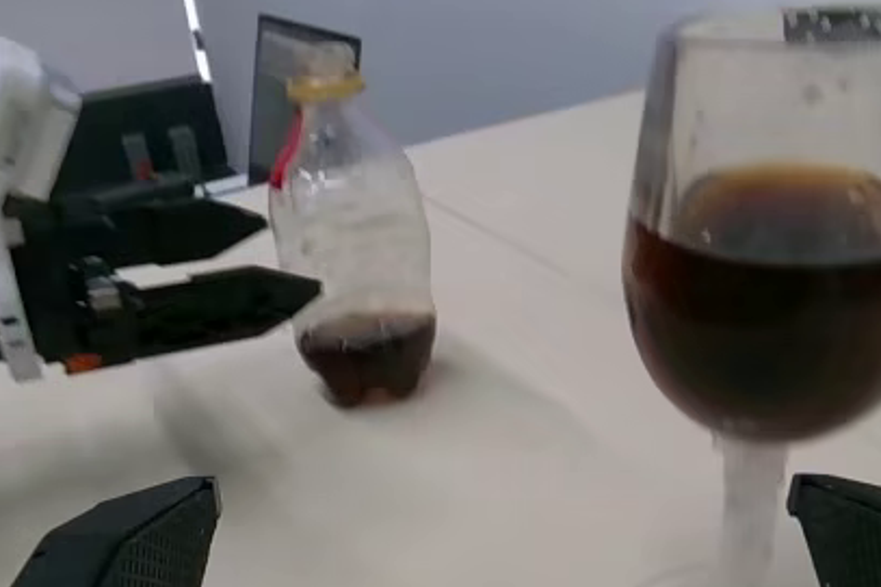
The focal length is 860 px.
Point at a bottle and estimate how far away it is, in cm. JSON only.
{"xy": [347, 211], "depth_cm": 37.2}
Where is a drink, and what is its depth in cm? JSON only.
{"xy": [366, 356], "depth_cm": 40.6}
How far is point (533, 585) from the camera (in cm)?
31.0
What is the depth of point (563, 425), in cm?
39.7
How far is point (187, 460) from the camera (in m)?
0.403
